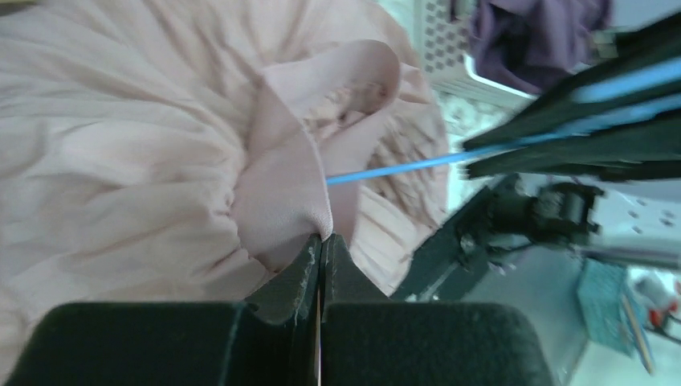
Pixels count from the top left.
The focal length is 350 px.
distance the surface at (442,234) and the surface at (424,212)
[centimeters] approximately 11.8 cm
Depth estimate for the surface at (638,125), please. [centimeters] approximately 12.9 cm
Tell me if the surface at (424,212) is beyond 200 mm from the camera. yes
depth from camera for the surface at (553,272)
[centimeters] approximately 72.0 cm
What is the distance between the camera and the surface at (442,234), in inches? approximately 19.1 in
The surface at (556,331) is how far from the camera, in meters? approximately 0.743 m
